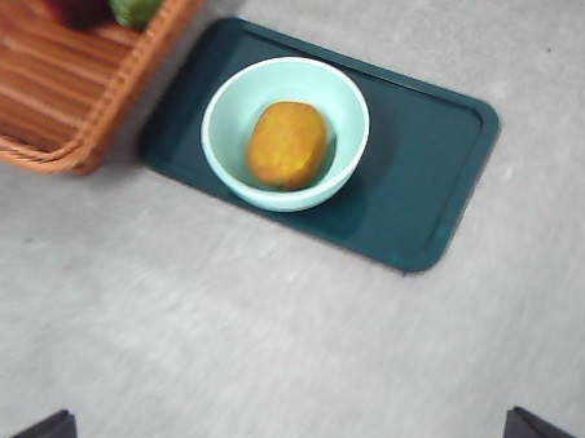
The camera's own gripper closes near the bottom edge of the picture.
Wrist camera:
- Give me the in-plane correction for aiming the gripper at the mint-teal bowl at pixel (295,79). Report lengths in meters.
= right: 0.004, up: 0.059
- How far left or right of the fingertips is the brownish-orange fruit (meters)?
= left: 0.003
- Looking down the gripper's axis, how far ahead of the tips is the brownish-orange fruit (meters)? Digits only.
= 0.330
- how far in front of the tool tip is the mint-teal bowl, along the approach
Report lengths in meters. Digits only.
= 0.372
